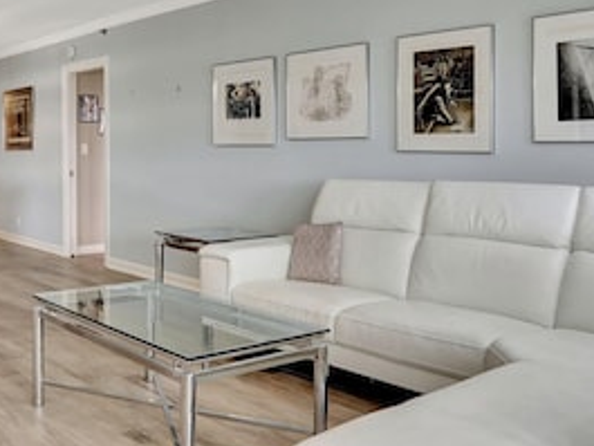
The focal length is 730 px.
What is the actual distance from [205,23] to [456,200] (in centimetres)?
265

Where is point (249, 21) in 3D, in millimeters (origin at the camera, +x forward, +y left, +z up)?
(5072, 338, 1430)

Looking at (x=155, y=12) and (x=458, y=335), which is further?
(x=155, y=12)

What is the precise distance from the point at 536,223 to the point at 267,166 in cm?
208

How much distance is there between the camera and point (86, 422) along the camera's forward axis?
3075 millimetres

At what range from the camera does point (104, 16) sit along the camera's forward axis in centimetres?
628

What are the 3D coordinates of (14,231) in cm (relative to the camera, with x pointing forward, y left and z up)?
(833, 332, -11)

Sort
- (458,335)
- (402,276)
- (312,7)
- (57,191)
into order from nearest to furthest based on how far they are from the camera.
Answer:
(458,335), (402,276), (312,7), (57,191)

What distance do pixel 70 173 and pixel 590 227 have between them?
5.36 metres

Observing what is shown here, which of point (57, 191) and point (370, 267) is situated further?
point (57, 191)

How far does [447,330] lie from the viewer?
3.06m

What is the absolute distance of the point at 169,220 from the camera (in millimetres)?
5942

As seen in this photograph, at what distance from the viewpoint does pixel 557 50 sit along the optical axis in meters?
3.59

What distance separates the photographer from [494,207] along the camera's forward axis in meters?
3.57

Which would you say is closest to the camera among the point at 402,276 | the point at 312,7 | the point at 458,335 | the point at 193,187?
the point at 458,335

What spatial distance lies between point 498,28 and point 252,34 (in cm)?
187

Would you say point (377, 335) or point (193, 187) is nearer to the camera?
point (377, 335)

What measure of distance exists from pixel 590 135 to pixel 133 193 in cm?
390

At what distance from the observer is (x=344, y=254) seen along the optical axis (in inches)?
156

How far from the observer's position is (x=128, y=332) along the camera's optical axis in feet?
8.89

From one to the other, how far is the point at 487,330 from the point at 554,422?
106cm

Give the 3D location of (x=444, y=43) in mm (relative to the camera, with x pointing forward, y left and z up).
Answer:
(3996, -780, 972)

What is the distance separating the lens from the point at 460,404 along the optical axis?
2.09m
